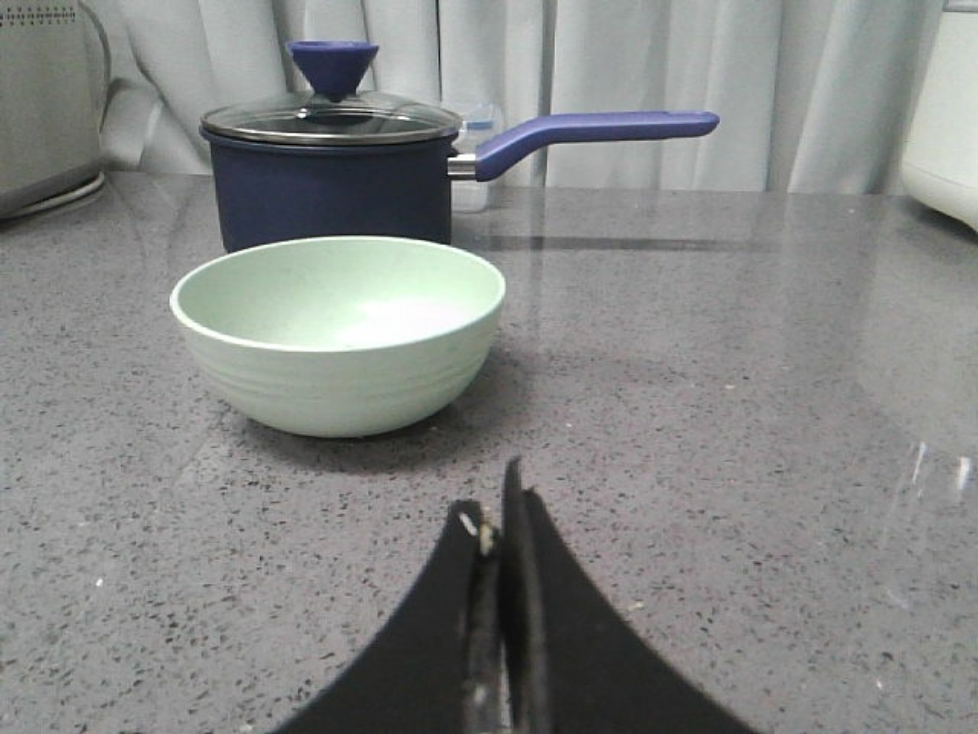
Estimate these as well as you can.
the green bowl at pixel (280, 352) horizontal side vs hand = left
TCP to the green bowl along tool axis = 14 cm
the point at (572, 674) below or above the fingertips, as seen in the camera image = below
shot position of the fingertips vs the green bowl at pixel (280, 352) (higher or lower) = lower
